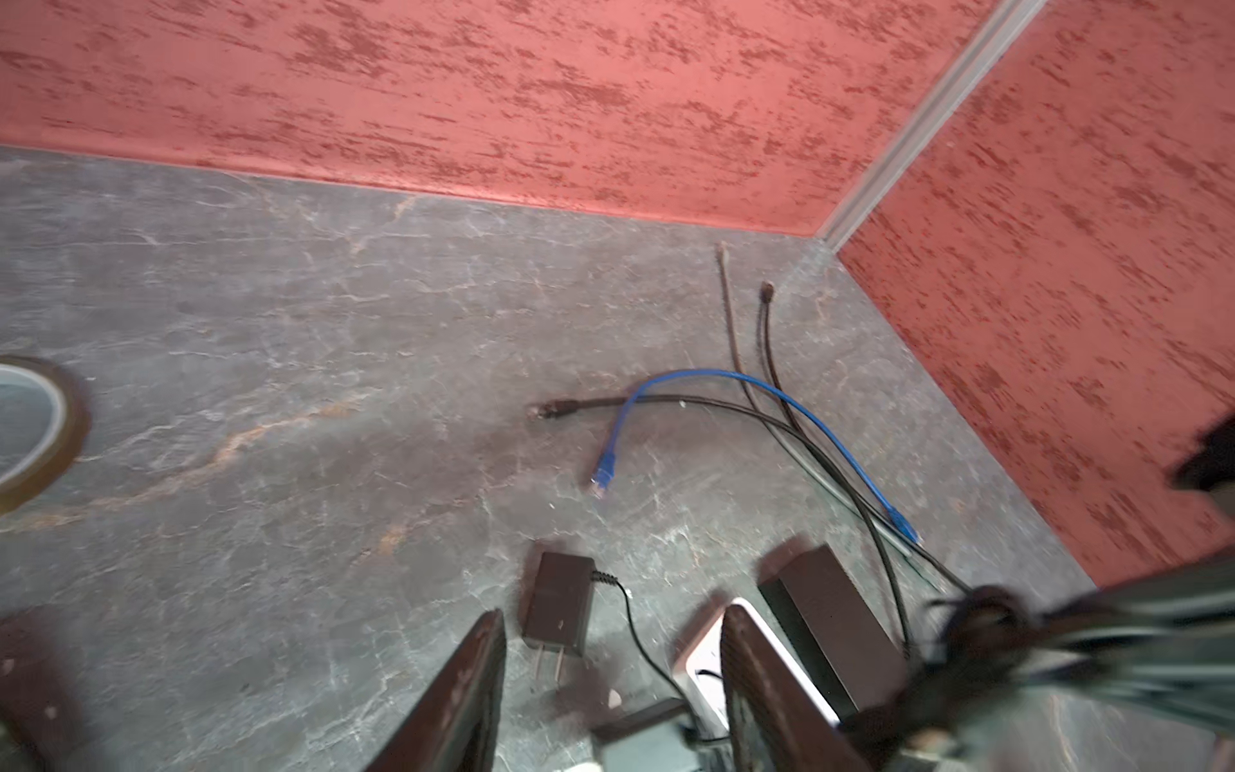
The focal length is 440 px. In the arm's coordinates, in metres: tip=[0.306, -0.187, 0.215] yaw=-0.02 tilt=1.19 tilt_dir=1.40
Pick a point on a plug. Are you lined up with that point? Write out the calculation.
Plug: pixel (559, 609)
Going straight down, the gripper lands at: (483, 721)
Gap right in the image ≈ 0.035 m
Gap up in the image ≈ 0.052 m
Image right, in the arm's axes = (cos(yaw), sin(yaw)) = (cos(-0.02), sin(-0.02)) = (1.000, -0.020)
Image up, in the arm's axes = (-sin(yaw), cos(yaw)) = (0.020, 1.000)
Move = gap right · image right + gap up · image up = 0.035 · (1.000, -0.020) + 0.052 · (0.020, 1.000) = (0.036, 0.051) m
Goal = tip + move = (0.306, -0.187) + (0.036, 0.051) = (0.342, -0.136) m
Distance to move = √(0.036² + 0.051²) = 0.062 m
Lined up (within 0.02 m)? 0.062 ≥ 0.02, so no
